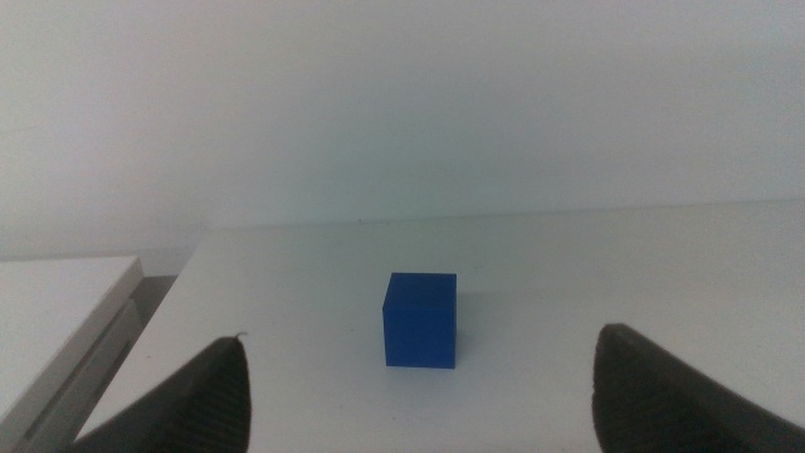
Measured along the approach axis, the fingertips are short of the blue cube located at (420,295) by 10.3 in.
